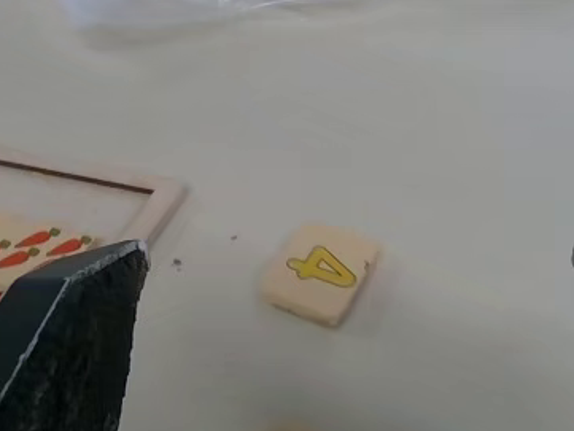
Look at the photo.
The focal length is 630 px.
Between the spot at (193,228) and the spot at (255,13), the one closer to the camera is the spot at (193,228).
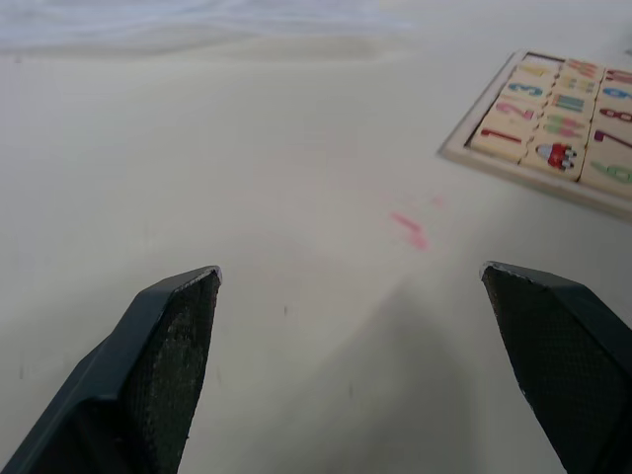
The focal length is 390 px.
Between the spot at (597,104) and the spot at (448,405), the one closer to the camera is the spot at (448,405).
